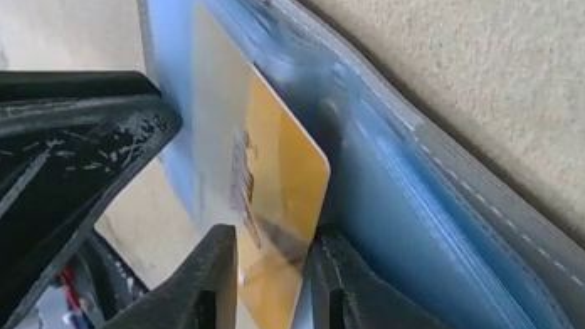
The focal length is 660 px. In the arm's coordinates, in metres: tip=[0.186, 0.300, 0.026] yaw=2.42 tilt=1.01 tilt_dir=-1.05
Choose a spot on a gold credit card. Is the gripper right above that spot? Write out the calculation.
Gold credit card: at (246, 131)
Where the gripper would land: (278, 234)
Error right in the picture: about -0.012 m
Error up in the picture: about 0.021 m
Picture right, in the arm's axes = (cos(yaw), sin(yaw)) = (cos(2.42), sin(2.42)) = (-0.751, 0.661)
Picture up, in the arm's axes = (-sin(yaw), cos(yaw)) = (-0.661, -0.751)
Move = error right * picture right + error up * picture up = -0.012 * (-0.751, 0.661) + 0.021 * (-0.661, -0.751) = (-0.005, -0.024) m
Target = tip + move = (0.186, 0.300) + (-0.005, -0.024) = (0.181, 0.276) m
Distance to move = sqrt((-0.005)^2 + (-0.024)^2) = 0.025 m
Lined up (within 0.02 m)? 0.025 >= 0.02, so no
